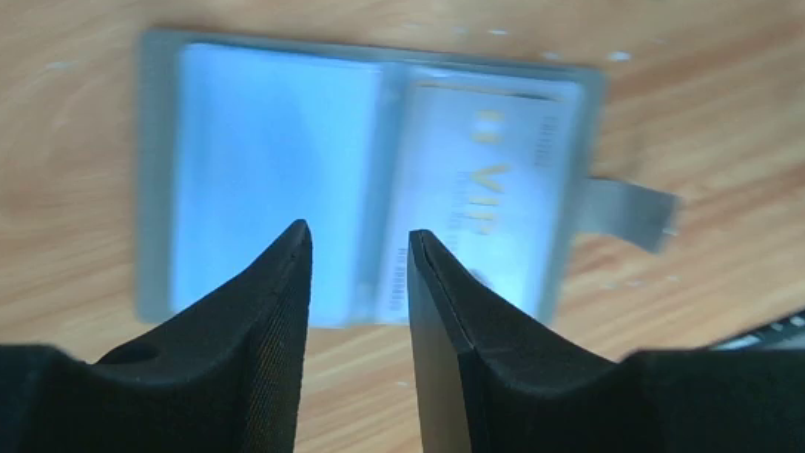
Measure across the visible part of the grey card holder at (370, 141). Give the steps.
Actual size: about 17.9 cm
Edges: (140, 174), (657, 192)
Apparent size = sqrt((657 - 140)^2 + (192 - 174)^2) = 517 px
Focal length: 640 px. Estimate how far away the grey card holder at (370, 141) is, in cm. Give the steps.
Depth = focal length * actual size / apparent size = 640 * 17.9 / 517 = 22.2 cm
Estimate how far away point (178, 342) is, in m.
0.081
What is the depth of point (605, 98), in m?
0.233
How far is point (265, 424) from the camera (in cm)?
8.1
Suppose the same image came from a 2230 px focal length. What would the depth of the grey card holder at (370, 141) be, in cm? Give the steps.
Depth = focal length * actual size / apparent size = 2230 * 17.9 / 517 = 77.2 cm
